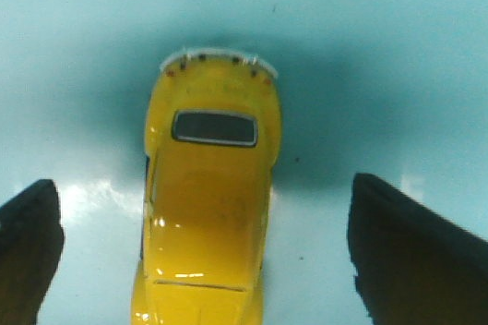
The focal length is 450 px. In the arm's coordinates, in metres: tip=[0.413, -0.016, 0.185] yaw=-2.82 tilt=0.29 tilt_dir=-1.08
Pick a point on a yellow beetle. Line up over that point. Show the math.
Yellow beetle: at (212, 139)
Where the gripper would land: (202, 207)
Error right in the image ~ 0.002 m
Error up in the image ~ 0.019 m
Image right, in the arm's axes = (cos(yaw), sin(yaw)) = (cos(-2.82), sin(-2.82)) = (-0.949, -0.316)
Image up, in the arm's axes = (-sin(yaw), cos(yaw)) = (0.316, -0.949)
Move = error right * image right + error up * image up = 0.002 * (-0.949, -0.316) + 0.019 * (0.316, -0.949) = (0.004, -0.019) m
Target = tip + move = (0.413, -0.016) + (0.004, -0.019) = (0.417, -0.035) m
Distance to move = sqrt(0.004**2 + (-0.019)**2) = 0.019 m
Lined up to begin with (within 0.02 m)? 0.019 < 0.02, so yes
